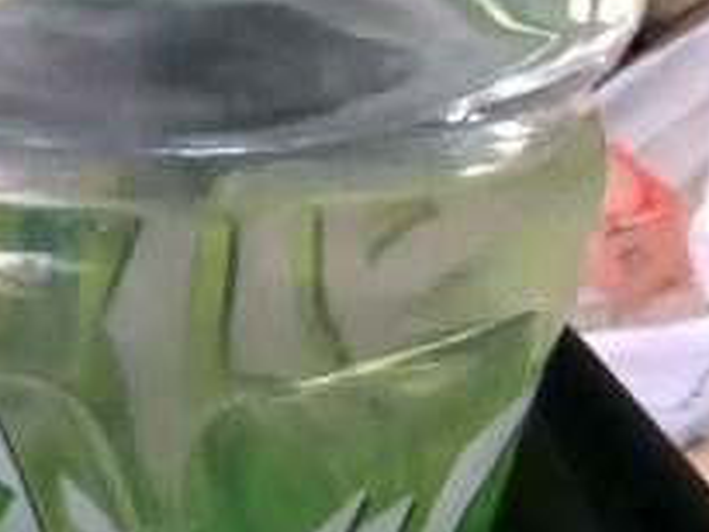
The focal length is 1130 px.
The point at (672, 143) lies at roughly 68.3 cm from the camera.
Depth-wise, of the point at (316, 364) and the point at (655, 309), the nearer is the point at (316, 364).
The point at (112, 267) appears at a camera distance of 7.3 cm.
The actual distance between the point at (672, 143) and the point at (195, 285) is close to 63.7 cm.
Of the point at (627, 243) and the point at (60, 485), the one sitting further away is the point at (627, 243).
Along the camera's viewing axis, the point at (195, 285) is 7.5 cm out.
